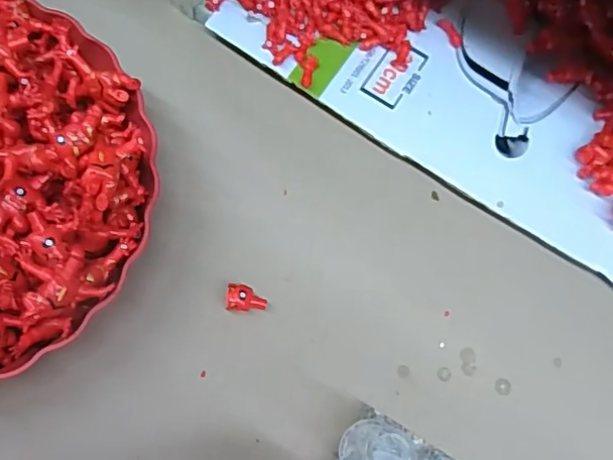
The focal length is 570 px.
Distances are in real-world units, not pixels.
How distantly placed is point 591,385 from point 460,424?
0.09 m

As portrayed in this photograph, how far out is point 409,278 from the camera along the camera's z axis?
382 millimetres

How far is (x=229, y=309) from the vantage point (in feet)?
1.15

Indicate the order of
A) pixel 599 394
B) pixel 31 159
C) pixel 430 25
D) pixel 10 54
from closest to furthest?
pixel 31 159 < pixel 10 54 < pixel 599 394 < pixel 430 25

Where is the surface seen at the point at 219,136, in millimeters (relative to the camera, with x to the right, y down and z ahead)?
(-61, -62, 392)

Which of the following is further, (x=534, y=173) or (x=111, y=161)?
(x=534, y=173)

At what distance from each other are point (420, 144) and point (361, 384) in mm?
167

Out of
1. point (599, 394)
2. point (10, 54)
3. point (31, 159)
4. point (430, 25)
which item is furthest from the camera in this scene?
point (430, 25)

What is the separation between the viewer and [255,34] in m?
0.41

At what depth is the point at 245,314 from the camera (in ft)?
1.16

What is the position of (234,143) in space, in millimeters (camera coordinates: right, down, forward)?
(-51, -57, 391)

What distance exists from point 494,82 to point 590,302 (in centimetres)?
16.5

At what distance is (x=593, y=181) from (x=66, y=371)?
0.36 metres

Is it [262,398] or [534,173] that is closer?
[262,398]

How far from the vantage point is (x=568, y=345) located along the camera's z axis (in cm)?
38.3

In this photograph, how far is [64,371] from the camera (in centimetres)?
32.0

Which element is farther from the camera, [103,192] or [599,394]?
[599,394]

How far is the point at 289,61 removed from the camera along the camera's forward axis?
40.6 cm

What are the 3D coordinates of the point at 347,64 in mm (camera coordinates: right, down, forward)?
(25, -112, 416)

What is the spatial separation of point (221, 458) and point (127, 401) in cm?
6.6

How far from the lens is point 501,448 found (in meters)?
0.36

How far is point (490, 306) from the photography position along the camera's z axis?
1.250 ft

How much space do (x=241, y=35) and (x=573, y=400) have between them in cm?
32.8
